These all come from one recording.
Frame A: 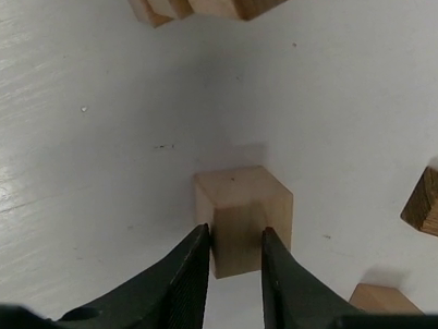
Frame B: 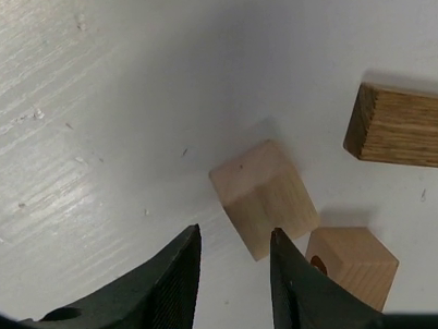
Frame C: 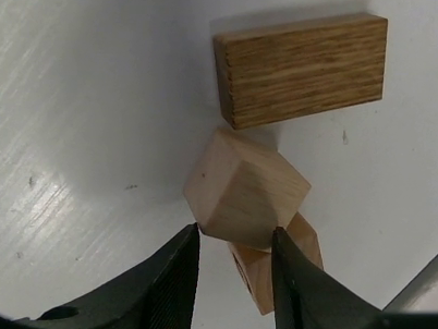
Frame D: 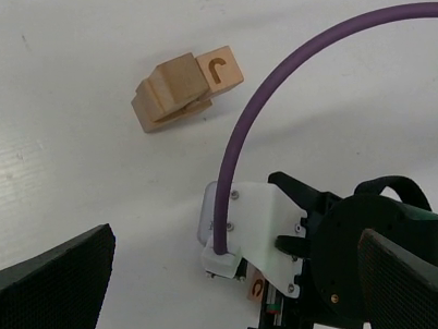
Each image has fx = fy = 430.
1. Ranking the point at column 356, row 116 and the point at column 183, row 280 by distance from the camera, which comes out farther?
point at column 356, row 116
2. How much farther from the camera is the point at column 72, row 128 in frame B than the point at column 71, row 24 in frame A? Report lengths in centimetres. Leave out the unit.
2.1
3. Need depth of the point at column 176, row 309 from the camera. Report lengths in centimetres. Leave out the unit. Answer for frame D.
37.9
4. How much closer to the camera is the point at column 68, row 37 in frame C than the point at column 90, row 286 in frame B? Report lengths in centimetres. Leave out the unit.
5.4
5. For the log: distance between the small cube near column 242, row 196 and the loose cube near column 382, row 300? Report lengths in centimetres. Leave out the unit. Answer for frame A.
11.3
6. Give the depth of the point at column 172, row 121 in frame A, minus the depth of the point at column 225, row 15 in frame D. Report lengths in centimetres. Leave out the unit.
-27.5
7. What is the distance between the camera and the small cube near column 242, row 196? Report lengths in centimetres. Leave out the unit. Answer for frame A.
14.4
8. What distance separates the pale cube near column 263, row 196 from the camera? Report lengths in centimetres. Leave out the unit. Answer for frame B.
14.7
